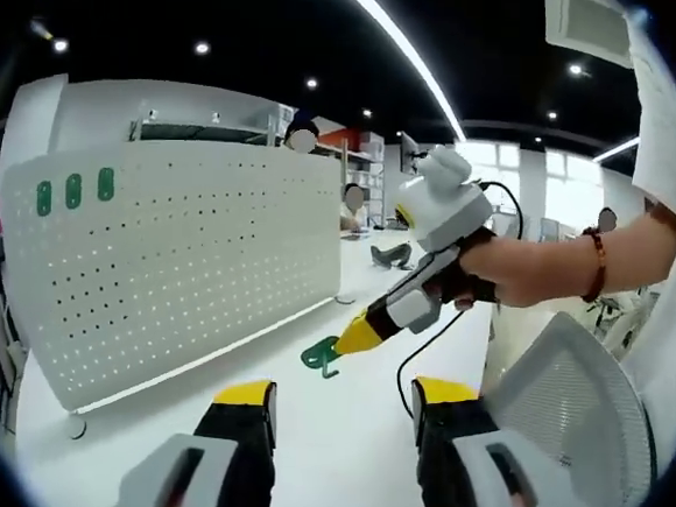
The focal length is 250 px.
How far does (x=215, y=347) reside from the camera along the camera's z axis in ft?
1.27

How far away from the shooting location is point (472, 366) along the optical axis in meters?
0.35

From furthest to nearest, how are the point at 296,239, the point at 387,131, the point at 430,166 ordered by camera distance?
the point at 387,131 > the point at 296,239 > the point at 430,166

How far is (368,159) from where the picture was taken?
14.932 ft

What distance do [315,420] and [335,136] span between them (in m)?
4.79

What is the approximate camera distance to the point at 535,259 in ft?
0.51

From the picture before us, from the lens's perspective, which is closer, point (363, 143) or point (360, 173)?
point (360, 173)

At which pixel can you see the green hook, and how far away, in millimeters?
[319, 357], 213 millimeters

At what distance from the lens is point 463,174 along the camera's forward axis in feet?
0.56

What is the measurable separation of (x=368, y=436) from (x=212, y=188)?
0.42 meters

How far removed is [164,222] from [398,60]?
350.4 cm

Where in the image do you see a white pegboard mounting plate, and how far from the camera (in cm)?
[176,261], 32.0 cm

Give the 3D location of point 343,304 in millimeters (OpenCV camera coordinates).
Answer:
(14, 133, 634)

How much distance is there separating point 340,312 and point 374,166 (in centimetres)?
487.6

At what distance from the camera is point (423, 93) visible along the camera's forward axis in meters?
3.40

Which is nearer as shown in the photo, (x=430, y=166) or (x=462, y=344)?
(x=430, y=166)

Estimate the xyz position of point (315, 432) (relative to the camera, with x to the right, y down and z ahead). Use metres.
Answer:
(-0.029, 0.221, 0.246)

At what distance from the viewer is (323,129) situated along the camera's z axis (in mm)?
4114

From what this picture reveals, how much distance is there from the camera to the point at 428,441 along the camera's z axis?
6.0 centimetres

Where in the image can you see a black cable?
(399, 380)
